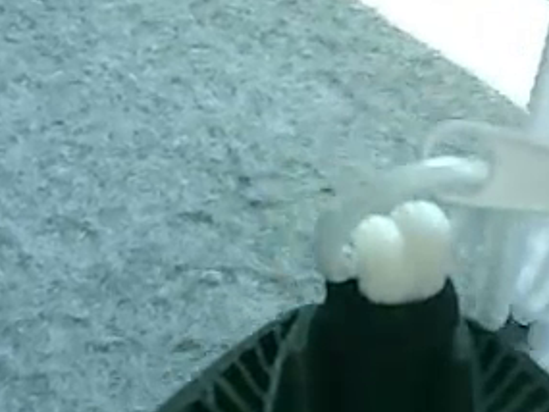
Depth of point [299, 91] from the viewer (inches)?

13.4 in

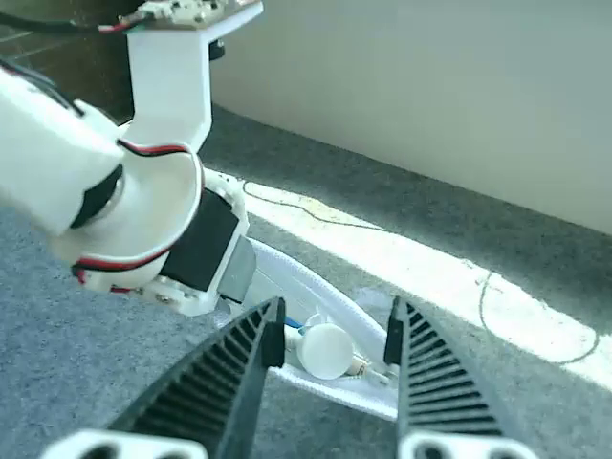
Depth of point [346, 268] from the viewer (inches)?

17.2 in

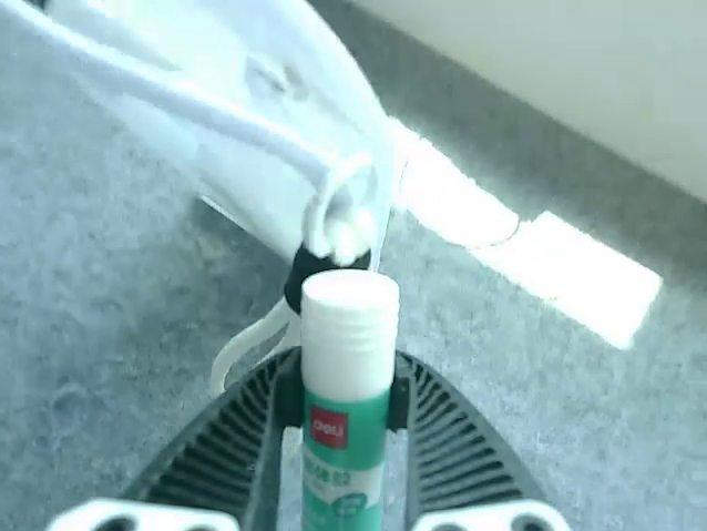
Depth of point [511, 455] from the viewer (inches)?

3.5 in

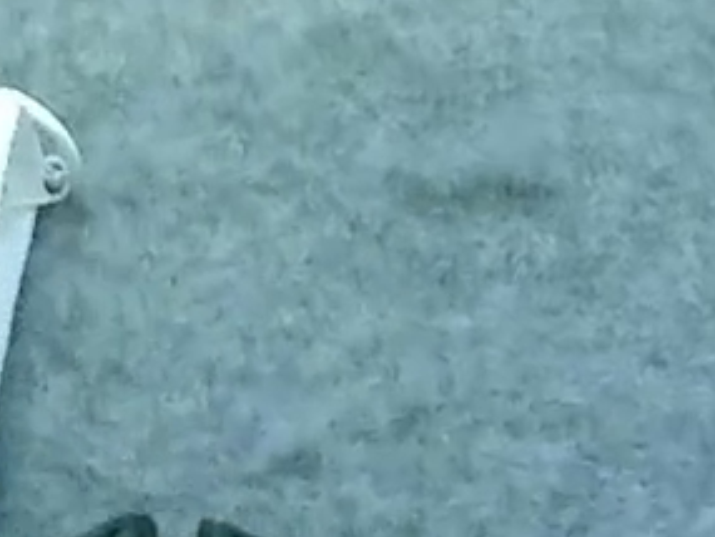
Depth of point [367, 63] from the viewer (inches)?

9.8 in

